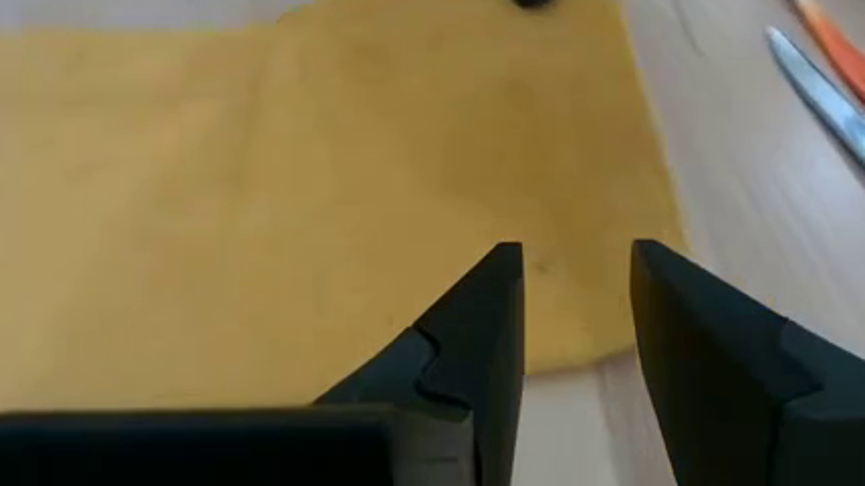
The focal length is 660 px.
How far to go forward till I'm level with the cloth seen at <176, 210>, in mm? 58
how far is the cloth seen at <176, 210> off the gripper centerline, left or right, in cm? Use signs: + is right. -9.9
